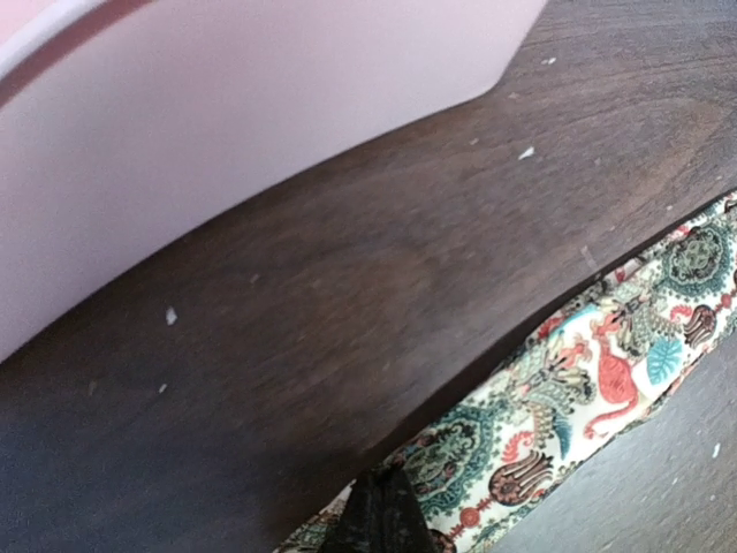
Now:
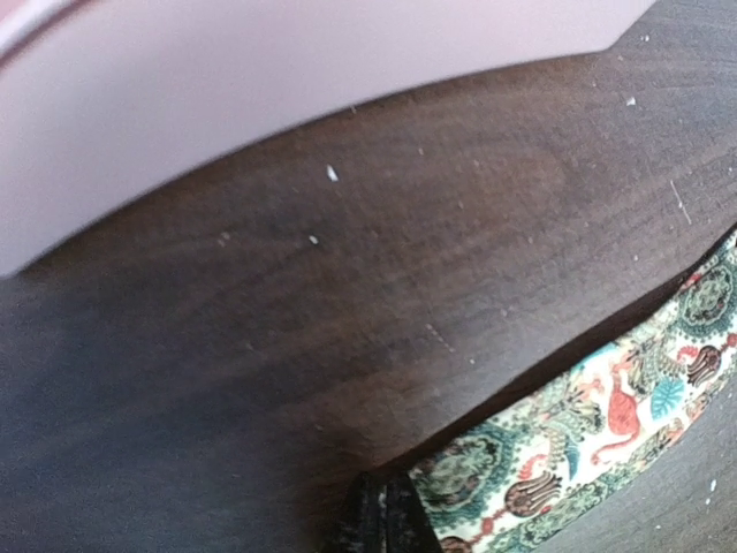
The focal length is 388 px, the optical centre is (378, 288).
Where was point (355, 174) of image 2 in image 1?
[191, 314]
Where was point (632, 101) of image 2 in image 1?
[529, 152]
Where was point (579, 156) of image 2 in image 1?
[451, 245]
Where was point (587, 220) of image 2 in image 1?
[462, 328]
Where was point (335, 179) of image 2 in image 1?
[173, 322]
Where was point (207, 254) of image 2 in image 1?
[82, 401]
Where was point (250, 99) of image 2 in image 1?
[60, 272]
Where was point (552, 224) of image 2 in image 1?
[413, 342]
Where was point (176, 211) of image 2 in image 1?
[53, 359]
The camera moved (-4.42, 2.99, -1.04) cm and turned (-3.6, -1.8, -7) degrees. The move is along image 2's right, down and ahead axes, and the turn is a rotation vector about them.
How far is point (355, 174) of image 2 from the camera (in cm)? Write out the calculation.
Match in image 1: (191, 314)
Lens distortion: too large to triangulate
Estimated depth ≈ 11.6 cm
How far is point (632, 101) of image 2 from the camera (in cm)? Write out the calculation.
Match in image 1: (529, 152)
Lens distortion: too large to triangulate
Estimated depth ≈ 12.0 cm
